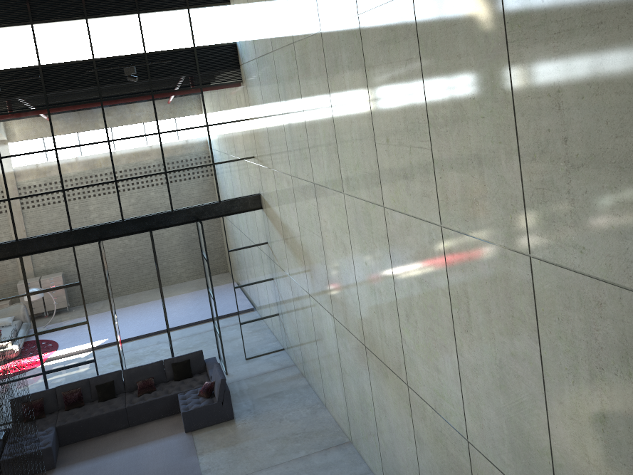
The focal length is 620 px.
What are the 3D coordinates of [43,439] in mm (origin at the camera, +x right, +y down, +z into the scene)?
(-5048, 3694, 12086)

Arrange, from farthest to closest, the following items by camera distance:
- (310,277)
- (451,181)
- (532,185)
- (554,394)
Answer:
1. (310,277)
2. (451,181)
3. (554,394)
4. (532,185)

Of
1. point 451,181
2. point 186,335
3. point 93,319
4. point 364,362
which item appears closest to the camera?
point 451,181

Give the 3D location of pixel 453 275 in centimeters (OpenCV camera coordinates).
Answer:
(134, 36, 623)

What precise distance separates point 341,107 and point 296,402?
6.90m

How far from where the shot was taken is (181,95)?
538 inches

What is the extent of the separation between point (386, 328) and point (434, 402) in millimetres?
1281

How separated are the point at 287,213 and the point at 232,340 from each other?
541 centimetres

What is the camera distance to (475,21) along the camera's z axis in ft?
15.9

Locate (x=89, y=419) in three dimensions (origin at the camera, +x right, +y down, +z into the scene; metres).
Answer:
(-4.40, 3.48, 12.65)

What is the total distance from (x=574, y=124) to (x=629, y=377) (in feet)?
5.52

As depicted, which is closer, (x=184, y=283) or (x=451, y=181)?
(x=451, y=181)

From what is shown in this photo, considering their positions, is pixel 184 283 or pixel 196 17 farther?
pixel 184 283

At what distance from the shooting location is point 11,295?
13414 mm

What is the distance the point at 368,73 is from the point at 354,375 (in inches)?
202

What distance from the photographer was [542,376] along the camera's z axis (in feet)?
16.9

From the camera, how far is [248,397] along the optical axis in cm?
1344

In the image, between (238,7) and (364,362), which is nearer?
(364,362)

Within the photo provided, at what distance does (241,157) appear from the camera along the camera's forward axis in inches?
564

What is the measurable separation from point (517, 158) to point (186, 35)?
413 inches

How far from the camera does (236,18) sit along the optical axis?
13.3 metres

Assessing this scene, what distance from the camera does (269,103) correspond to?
1197 cm

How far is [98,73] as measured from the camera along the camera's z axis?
13.1 meters
